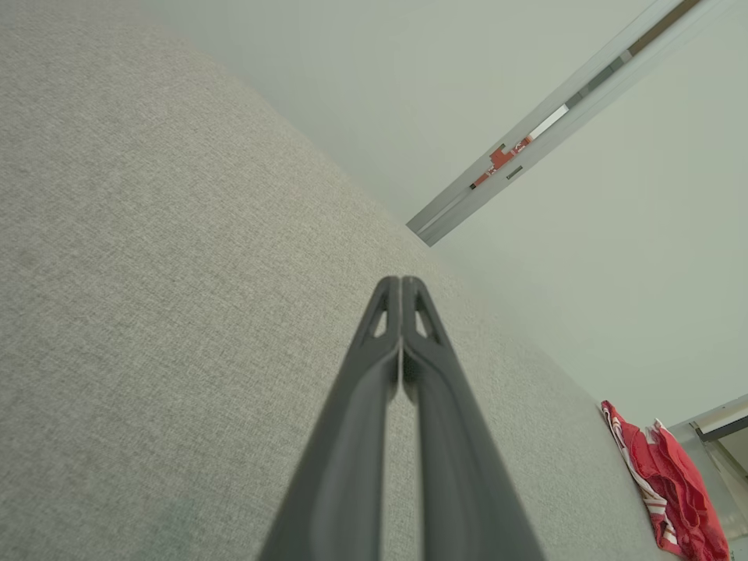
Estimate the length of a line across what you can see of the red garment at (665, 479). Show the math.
True span ≈ 8.0 cm
Opposite edges: (641, 490), (696, 467)
Span in the image = sqrt((696 - 641)^2 + (490 - 467)^2) = 60 px
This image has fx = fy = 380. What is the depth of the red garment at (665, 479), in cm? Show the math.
Distance from the camera = focal length * true span / span in the image = 380 * 8.0 / 60 = 50.7 cm
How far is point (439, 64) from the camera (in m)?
0.667
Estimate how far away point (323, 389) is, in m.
0.236
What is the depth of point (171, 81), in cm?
32.2
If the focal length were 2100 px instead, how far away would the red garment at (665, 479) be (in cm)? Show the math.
Distance from the camera = focal length * true span / span in the image = 2100 * 8.0 / 60 = 280.0 cm
